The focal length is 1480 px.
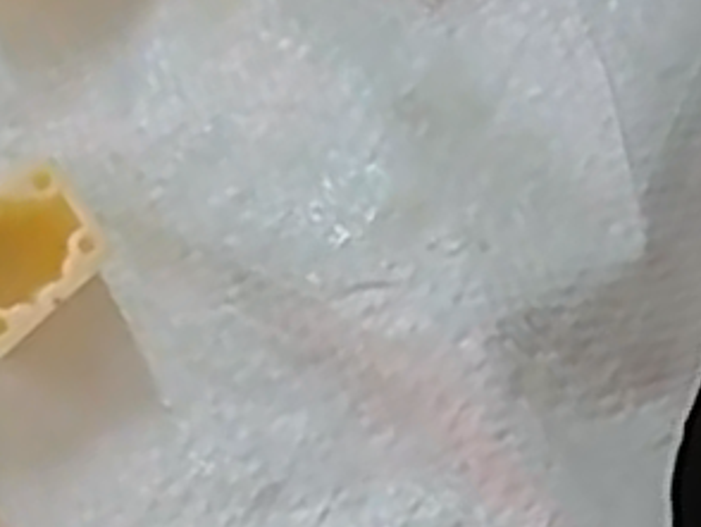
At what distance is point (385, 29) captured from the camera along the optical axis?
0.330m

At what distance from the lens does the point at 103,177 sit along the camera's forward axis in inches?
12.55

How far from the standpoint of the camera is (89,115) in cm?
32.5

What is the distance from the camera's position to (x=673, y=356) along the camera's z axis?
1.057 feet

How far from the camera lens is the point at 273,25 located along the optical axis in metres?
0.330

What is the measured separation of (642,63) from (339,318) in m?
0.092

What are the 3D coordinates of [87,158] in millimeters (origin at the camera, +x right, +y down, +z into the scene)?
(-57, -23, 321)

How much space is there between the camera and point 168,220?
31.3 centimetres

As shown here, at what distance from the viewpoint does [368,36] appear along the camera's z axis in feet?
1.079

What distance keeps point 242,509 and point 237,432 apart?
0.63 inches

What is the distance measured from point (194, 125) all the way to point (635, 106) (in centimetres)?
9.7

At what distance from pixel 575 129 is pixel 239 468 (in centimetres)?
10.3

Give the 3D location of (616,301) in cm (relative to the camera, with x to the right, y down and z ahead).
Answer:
(5.6, 0.8, 31.2)

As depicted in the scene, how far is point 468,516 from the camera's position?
0.289 meters

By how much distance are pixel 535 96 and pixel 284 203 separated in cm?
6.2

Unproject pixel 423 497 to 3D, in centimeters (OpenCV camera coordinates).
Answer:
(1.4, 4.5, 29.0)

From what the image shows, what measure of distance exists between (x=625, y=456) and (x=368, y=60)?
0.332ft

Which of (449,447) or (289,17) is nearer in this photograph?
(449,447)

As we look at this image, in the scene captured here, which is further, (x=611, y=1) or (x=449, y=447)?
(x=611, y=1)

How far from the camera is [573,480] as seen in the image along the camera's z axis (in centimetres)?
29.4

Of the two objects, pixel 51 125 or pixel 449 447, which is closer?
pixel 449 447
